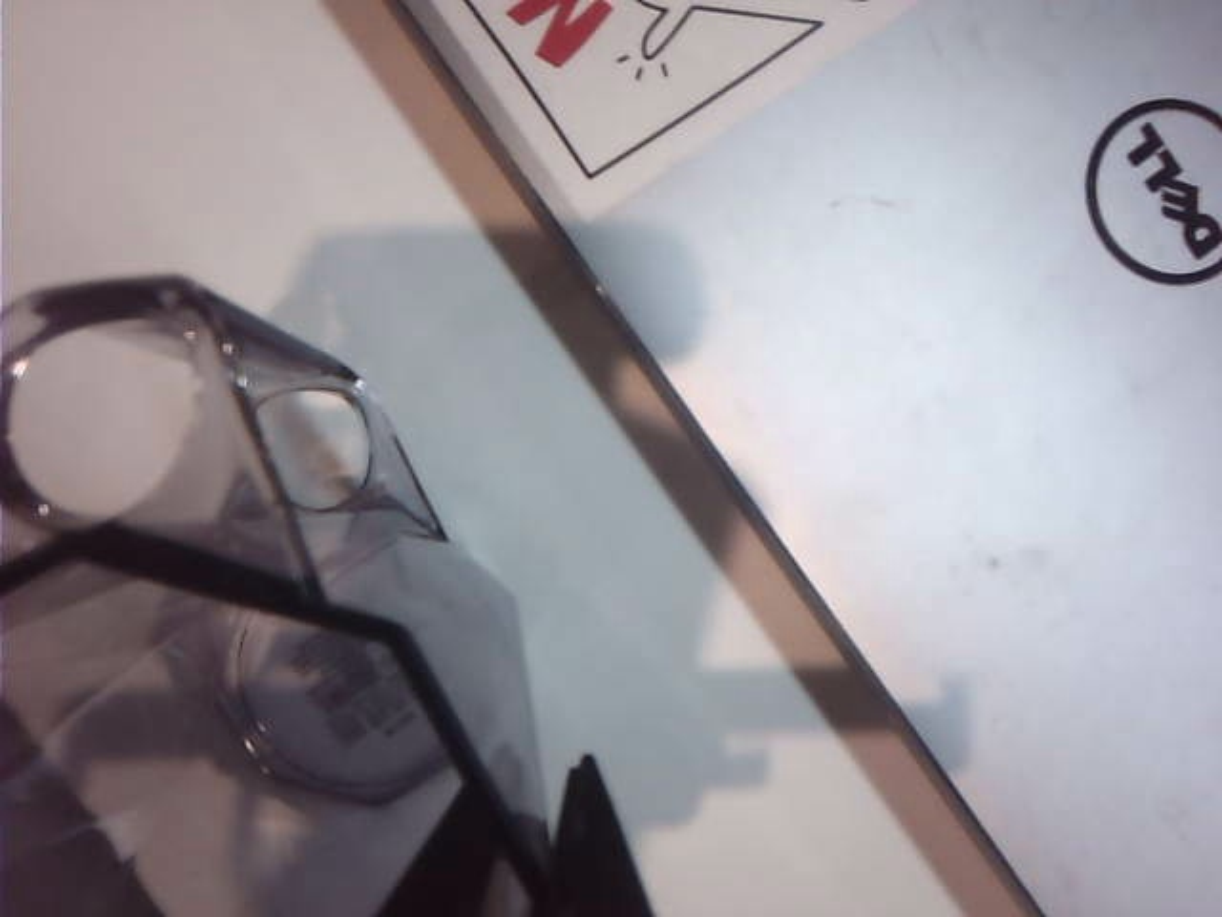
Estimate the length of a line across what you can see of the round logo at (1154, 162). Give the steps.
Physical size ≈ 3.9 cm
Edges: (1154, 100), (1154, 279)
Size in the image = 279 - 100 = 179 px
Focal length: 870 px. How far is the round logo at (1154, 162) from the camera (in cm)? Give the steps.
Depth = focal length · physical size / size in the image = 870 · 3.9 / 179 = 19.0 cm
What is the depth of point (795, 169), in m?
0.18
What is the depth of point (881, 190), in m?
0.18
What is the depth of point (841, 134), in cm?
18.1
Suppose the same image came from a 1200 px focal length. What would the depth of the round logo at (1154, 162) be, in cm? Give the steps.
Depth = focal length · physical size / size in the image = 1200 · 3.9 / 179 = 26.1 cm
